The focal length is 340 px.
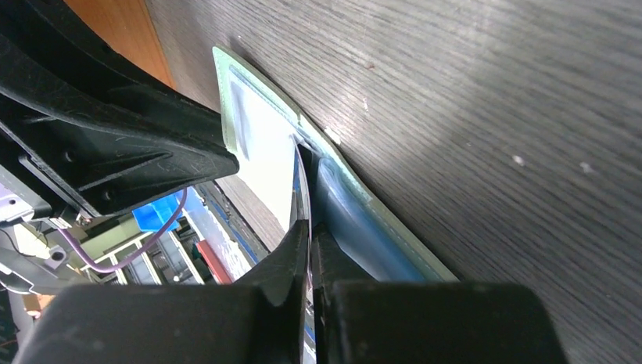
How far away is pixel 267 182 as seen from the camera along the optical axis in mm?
198

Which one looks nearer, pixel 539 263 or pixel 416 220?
pixel 539 263

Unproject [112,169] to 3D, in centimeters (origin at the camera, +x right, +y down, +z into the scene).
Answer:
(-10.6, -0.6, 17.0)

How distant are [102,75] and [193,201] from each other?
448mm

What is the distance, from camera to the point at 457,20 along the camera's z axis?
6.5 centimetres

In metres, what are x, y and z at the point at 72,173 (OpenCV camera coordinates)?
(-0.121, -0.004, 0.161)

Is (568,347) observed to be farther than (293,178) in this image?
No

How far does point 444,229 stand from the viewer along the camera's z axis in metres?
0.10

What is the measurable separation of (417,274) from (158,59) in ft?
0.86

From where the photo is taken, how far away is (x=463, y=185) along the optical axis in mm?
84

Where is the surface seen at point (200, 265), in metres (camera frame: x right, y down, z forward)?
(-1.510, 1.050, 4.192)

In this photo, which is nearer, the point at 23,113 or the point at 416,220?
the point at 416,220

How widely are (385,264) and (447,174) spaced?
4.4 cm

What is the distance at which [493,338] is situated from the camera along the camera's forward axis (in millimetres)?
30

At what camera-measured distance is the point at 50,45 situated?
0.508ft

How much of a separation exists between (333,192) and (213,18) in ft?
0.34

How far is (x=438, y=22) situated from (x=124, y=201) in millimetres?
180

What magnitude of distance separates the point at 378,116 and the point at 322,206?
52 millimetres

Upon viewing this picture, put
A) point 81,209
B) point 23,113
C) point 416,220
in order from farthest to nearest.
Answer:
point 81,209, point 23,113, point 416,220

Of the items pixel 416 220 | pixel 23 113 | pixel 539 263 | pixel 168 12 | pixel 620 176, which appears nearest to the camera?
pixel 620 176

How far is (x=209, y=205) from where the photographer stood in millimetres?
448

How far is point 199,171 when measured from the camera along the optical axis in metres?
0.18

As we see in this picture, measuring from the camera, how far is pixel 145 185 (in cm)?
18.7
